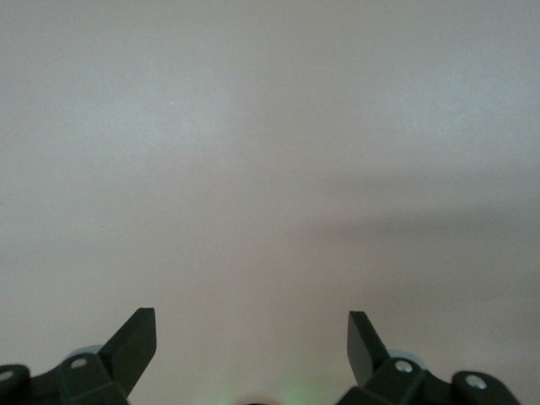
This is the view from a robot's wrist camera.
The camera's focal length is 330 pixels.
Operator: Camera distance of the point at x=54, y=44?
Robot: It's about 0.569 metres away.
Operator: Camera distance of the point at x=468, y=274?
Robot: It's about 0.649 metres away.
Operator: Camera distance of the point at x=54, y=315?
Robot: It's about 0.655 metres away.
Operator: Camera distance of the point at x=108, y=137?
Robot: It's about 0.597 metres away.
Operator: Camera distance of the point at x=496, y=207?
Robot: It's about 0.626 metres away.
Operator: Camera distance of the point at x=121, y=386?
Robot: It's about 0.086 metres away.
